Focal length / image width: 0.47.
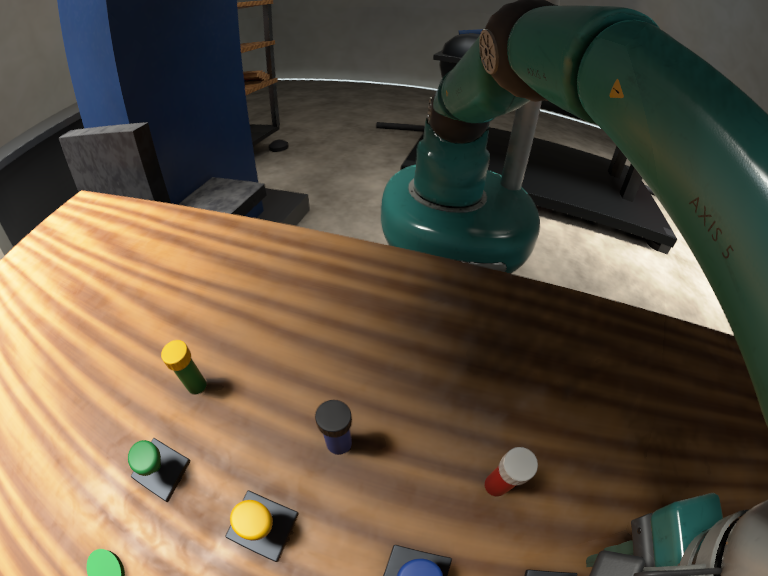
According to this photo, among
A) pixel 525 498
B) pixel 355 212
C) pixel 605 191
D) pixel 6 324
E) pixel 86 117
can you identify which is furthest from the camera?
pixel 605 191

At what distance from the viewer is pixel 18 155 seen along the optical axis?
1.175 meters

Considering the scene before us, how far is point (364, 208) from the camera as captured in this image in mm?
2236

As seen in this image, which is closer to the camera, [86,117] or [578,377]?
[578,377]

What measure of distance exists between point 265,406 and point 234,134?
60.79 inches

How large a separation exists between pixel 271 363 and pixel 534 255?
1.860 metres

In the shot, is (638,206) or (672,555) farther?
(638,206)

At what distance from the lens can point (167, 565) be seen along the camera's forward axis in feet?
0.796

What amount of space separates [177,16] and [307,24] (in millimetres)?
4912

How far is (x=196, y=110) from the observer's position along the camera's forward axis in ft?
4.018

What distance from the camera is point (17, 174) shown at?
1223mm

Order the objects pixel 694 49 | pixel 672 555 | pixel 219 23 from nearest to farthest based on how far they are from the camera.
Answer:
pixel 672 555
pixel 219 23
pixel 694 49

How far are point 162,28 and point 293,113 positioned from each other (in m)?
3.075

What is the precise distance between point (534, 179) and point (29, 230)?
3.425m

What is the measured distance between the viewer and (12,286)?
0.507 m

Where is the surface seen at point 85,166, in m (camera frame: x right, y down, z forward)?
(-1.021, -0.416, 0.875)

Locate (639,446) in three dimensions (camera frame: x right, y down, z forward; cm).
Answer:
(33.3, 20.6, 35.1)

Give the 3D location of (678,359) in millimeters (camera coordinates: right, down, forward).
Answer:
(491, 119, 447)

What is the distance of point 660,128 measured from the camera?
115 mm

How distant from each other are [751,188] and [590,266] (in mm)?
2159

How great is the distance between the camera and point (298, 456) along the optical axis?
354 mm

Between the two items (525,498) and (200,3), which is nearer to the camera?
(525,498)

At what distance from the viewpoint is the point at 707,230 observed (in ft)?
0.331
